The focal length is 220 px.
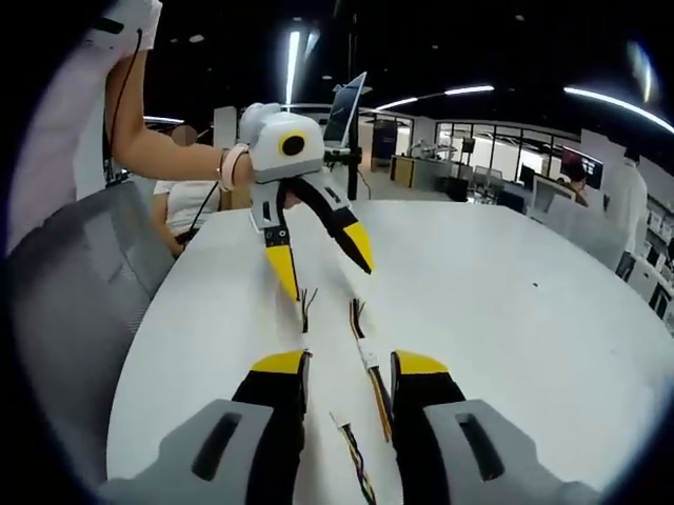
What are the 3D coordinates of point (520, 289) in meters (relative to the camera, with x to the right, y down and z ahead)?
(0.284, 0.053, 0.273)

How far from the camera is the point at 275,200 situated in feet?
0.690

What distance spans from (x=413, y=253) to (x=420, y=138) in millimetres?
6035

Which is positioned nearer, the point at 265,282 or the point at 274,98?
the point at 265,282

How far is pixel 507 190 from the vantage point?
304.9cm

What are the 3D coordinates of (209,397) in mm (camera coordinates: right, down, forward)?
(-110, 114, 129)

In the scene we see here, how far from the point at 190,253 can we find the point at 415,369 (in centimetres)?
40.3

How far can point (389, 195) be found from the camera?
356.8cm

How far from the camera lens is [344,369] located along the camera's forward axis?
0.172m

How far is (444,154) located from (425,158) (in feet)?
1.742

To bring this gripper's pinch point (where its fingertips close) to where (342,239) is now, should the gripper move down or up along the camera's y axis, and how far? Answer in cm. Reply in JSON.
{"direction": "up", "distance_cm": 7.2}

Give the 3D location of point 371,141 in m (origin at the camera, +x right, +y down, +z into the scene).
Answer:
(0.689, -2.979, 5.149)

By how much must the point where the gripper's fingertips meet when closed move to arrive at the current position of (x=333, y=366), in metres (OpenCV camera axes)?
(-0.021, 0.039, 0.047)

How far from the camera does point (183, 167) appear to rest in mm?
232

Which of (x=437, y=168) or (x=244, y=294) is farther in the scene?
(x=437, y=168)

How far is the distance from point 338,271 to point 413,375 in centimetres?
23.0

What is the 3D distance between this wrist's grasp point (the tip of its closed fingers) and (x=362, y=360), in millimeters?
64

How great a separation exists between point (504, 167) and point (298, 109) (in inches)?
205.34

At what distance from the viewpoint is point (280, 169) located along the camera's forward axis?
205mm

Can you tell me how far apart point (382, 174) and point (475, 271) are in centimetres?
534.7

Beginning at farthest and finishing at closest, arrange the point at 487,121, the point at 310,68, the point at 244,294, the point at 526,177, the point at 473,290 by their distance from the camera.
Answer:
the point at 487,121, the point at 310,68, the point at 526,177, the point at 473,290, the point at 244,294

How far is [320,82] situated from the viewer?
3674mm

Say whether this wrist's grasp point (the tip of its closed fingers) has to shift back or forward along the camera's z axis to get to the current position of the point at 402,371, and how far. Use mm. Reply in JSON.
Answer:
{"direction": "back", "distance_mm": 42}

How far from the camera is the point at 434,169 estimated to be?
13.286ft

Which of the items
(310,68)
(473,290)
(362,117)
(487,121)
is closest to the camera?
(473,290)

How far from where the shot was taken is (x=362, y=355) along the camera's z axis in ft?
0.611

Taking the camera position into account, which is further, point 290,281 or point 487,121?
point 487,121
